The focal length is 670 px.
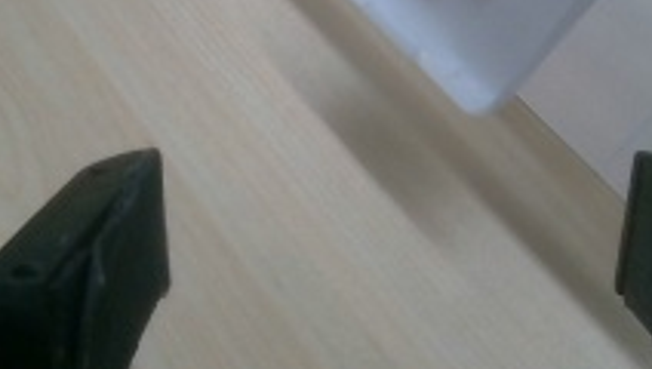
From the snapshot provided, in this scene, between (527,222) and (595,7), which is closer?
(595,7)

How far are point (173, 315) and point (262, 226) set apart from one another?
1.51 inches

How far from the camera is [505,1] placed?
0.513 ft

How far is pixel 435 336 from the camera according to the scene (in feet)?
0.667

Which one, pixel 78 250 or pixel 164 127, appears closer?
pixel 78 250

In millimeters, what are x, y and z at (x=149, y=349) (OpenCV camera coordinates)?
(-53, 49, 205)

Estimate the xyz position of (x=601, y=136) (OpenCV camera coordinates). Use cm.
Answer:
(8.4, -1.5, 20.3)

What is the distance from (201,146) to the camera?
22.5 centimetres

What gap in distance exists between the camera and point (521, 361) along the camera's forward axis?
0.200m

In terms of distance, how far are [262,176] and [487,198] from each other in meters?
0.073

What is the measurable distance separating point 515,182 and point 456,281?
0.038m

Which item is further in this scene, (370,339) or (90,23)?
(90,23)

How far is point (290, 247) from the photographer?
0.213 m

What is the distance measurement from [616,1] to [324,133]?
10.0 cm

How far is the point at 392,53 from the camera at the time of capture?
0.766ft

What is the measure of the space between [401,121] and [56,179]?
117 mm

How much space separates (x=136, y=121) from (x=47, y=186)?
0.036 metres

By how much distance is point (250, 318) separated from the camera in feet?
0.679

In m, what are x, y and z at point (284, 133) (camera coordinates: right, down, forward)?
(-0.014, -0.017, 0.225)

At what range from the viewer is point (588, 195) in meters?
0.215

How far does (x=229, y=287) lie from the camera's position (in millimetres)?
210

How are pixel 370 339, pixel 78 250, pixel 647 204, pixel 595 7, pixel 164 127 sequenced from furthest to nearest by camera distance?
pixel 164 127, pixel 370 339, pixel 595 7, pixel 647 204, pixel 78 250

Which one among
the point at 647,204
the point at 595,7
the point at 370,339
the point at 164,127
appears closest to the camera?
the point at 647,204
